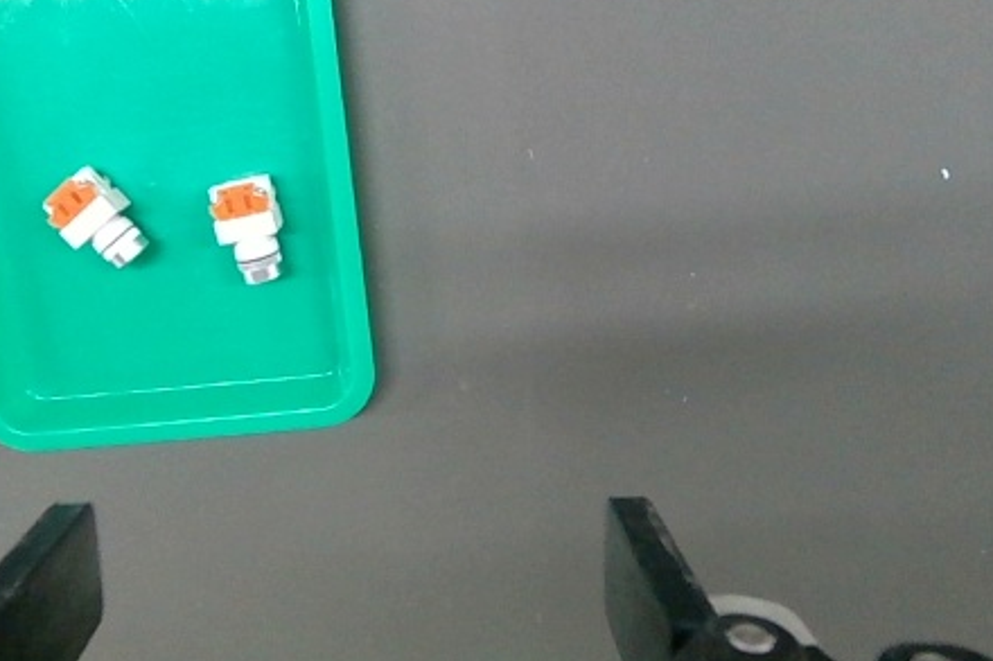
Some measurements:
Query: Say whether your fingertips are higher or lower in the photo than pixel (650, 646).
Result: Higher.
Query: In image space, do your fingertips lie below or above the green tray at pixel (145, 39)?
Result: Below.
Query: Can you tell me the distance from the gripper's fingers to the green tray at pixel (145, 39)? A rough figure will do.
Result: Approximately 0.44m.
